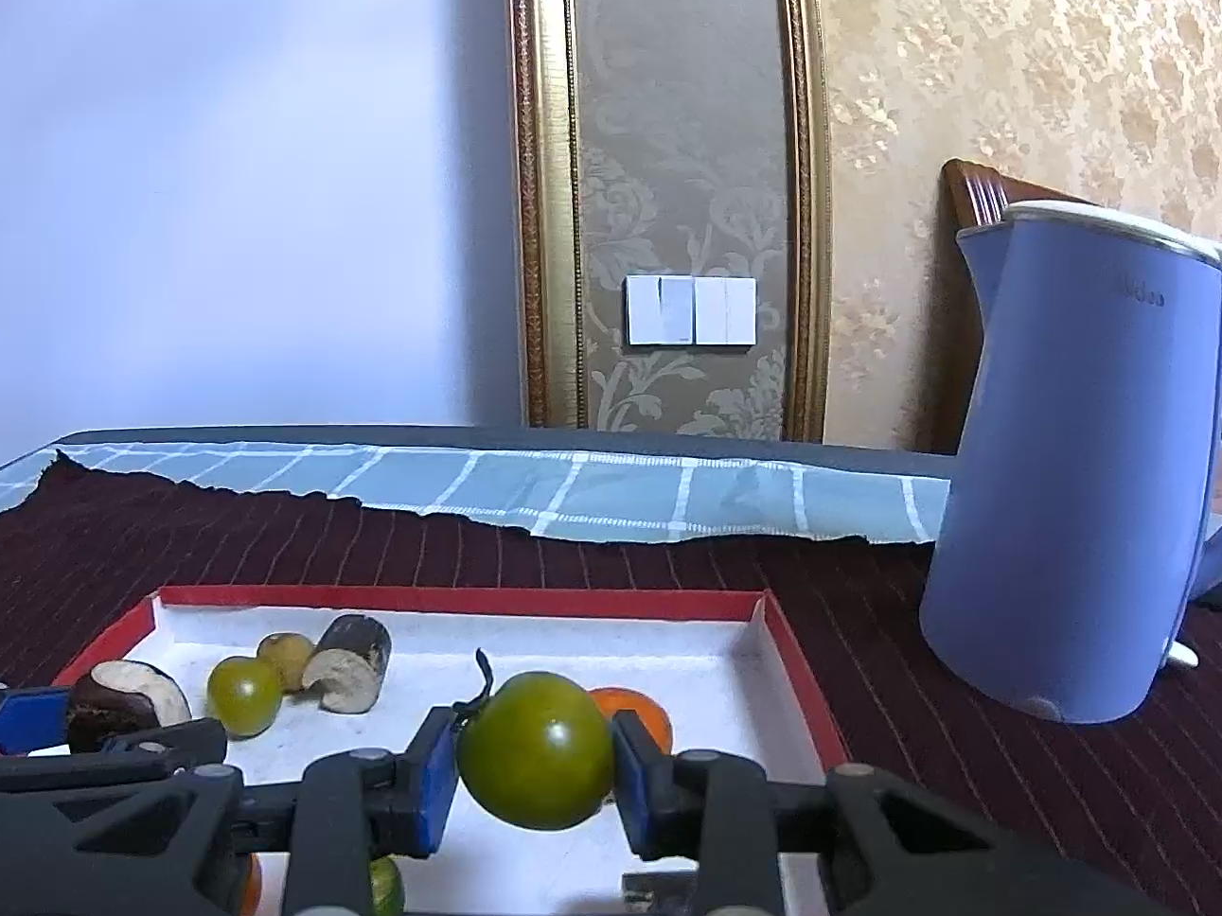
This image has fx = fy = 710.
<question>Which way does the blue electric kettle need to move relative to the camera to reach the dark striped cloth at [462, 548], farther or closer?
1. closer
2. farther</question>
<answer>2</answer>
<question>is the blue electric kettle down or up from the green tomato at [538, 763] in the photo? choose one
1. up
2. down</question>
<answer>1</answer>
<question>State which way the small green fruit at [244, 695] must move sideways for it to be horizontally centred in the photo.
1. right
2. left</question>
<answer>1</answer>
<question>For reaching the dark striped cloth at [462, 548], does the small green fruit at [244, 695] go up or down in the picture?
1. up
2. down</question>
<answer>1</answer>
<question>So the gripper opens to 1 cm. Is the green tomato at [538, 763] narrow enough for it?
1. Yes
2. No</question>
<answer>2</answer>
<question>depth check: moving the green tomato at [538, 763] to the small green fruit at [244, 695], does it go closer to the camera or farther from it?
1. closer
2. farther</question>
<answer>2</answer>
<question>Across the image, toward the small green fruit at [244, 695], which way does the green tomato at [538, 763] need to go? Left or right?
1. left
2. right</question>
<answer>1</answer>
